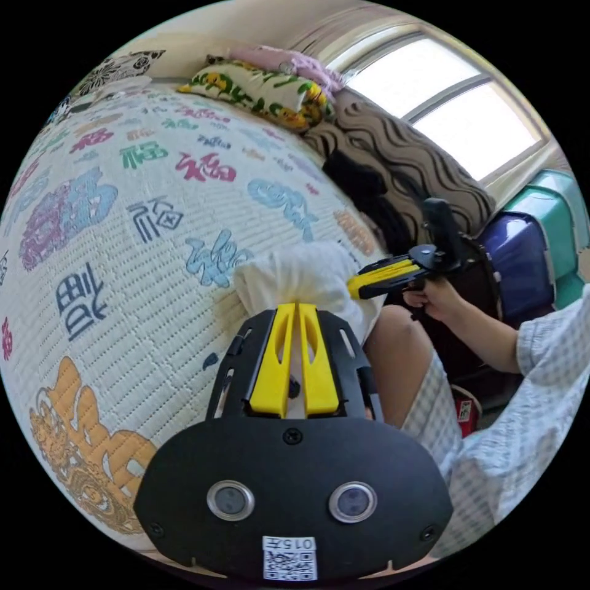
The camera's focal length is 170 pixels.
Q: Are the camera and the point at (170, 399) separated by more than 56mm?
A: Yes.
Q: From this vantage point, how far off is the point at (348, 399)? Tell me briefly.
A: Depth: 61mm.
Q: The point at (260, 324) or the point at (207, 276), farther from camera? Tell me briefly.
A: The point at (207, 276) is deeper.
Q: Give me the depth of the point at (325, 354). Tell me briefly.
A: I'd estimate 81mm.
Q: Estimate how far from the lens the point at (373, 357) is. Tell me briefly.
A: Approximately 303mm.
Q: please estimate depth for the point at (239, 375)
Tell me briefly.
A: Roughly 71mm.
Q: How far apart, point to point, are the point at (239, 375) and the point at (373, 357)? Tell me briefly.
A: The distance is about 299mm.
